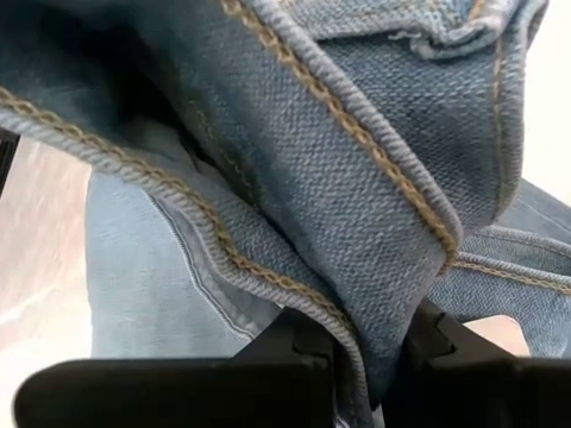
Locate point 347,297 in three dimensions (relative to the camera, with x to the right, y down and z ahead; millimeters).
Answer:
(13, 18, 80)

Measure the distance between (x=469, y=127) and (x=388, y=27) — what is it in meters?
0.025

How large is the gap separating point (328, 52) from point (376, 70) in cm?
1.0

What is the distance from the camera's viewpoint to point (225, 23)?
0.073 meters

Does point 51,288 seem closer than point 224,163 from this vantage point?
No

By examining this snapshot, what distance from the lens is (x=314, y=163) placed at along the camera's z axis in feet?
0.244

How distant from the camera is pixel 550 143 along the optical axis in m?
0.291

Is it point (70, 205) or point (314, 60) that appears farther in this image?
point (70, 205)

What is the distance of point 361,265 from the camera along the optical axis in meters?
0.077

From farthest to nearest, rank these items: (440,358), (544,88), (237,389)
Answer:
(544,88)
(440,358)
(237,389)

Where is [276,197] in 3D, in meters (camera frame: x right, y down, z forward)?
(-0.002, -0.003, 0.082)

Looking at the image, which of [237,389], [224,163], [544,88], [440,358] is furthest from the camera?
[544,88]

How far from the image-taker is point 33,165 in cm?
42.2

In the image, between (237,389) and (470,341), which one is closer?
(237,389)

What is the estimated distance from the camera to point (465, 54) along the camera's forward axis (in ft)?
0.232

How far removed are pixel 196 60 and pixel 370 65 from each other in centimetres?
3.5

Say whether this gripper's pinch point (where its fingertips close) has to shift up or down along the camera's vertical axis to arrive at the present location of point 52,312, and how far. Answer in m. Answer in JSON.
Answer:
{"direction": "down", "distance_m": 0.078}

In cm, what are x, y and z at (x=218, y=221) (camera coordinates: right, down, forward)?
(-1.4, 0.2, 8.5)

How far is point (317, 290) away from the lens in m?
0.081

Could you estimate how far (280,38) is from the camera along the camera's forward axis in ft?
0.231

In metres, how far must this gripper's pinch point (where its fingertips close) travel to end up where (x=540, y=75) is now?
0.300

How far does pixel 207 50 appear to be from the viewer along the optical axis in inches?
3.02

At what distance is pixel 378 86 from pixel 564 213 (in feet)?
0.938

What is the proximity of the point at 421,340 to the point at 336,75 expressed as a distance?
5.0 centimetres

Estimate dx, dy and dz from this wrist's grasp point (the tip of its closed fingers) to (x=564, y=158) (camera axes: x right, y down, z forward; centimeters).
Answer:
(20.2, -6.3, 17.9)

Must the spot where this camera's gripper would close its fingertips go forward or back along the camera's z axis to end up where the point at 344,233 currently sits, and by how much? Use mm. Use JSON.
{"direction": "back", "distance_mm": 31}
